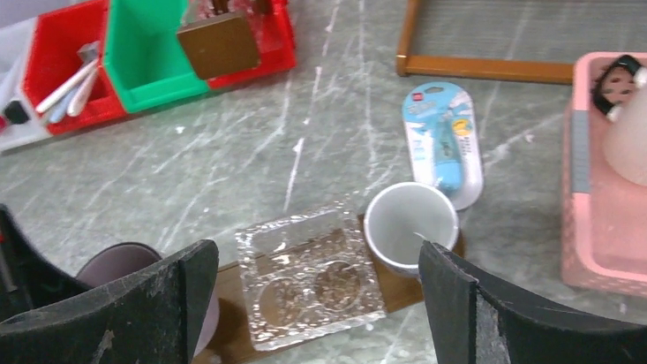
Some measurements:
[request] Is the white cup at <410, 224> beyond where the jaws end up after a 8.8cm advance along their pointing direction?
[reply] yes
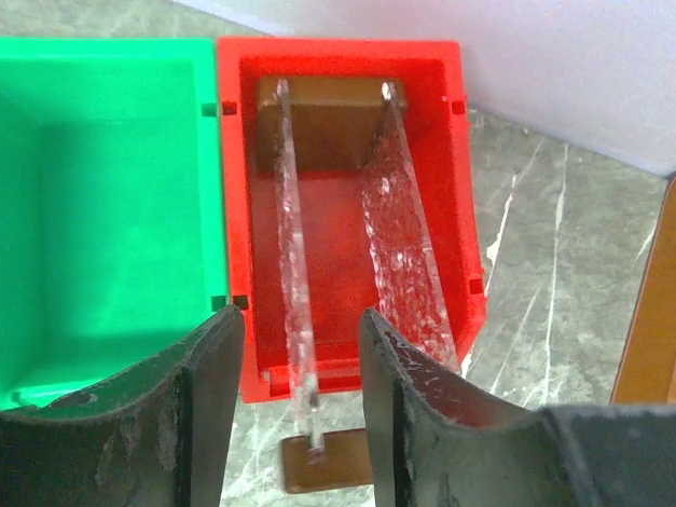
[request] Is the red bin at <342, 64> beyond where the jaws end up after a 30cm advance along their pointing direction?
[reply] no
